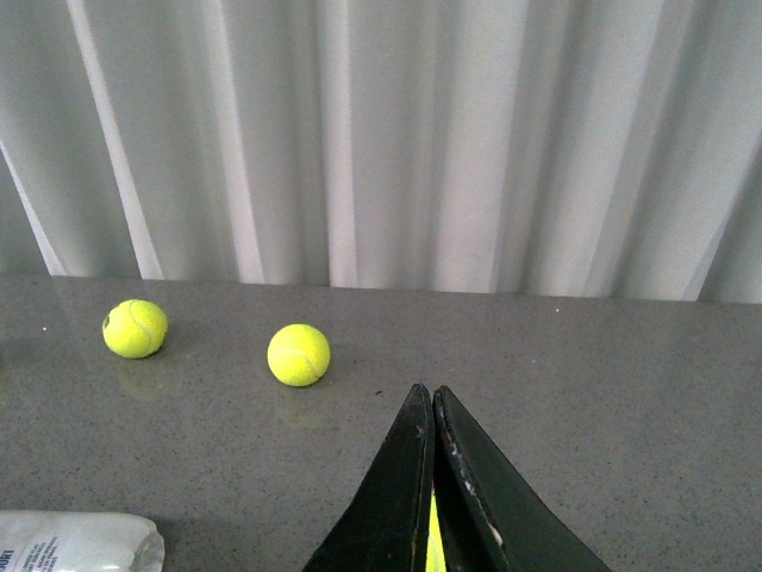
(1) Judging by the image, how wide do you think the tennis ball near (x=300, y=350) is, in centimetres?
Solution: Approx. 6.4 centimetres
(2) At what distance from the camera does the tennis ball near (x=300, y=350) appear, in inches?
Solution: Approx. 19.5 inches
